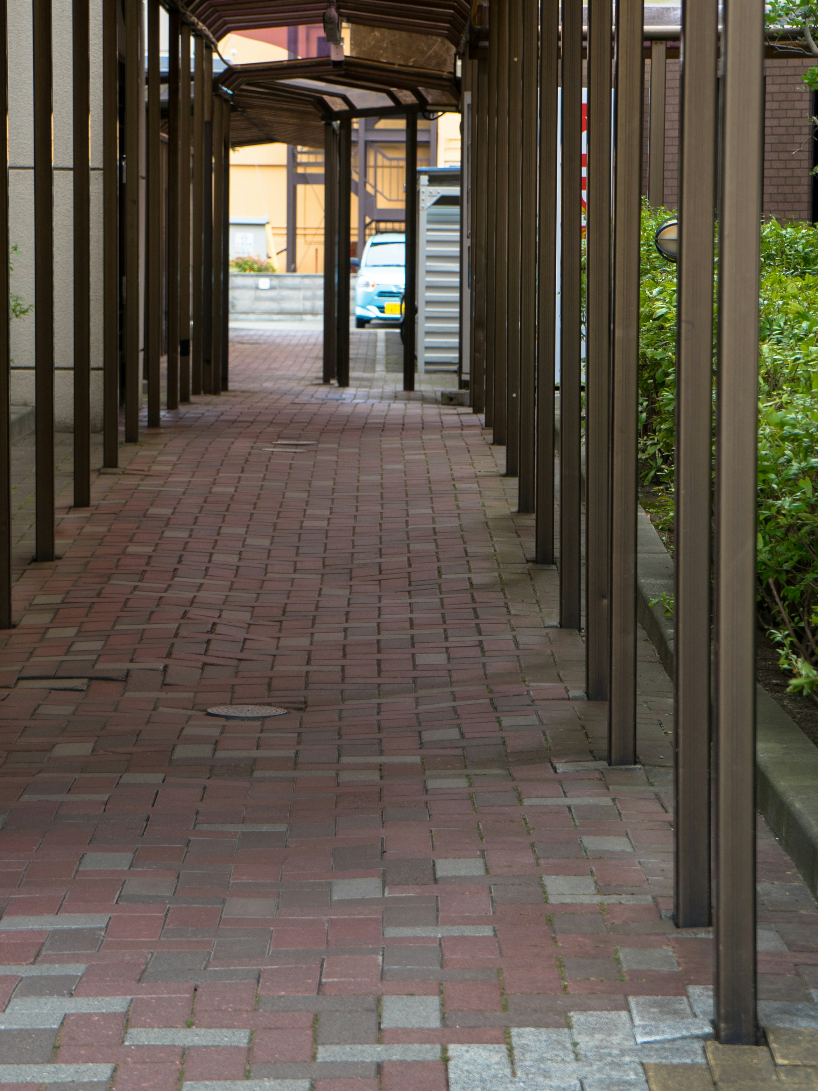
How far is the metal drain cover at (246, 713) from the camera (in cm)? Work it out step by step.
Opposite edges: (207, 711), (285, 712)
True span ≈ 25.7 cm
Span in the image = √((285 − 207)² + (712 − 711)²) = 78 px
Focal length ≈ 1910 px
Distance = focal length × true span / span in the image = 1910 × 25.7 / 78 = 629.3 cm
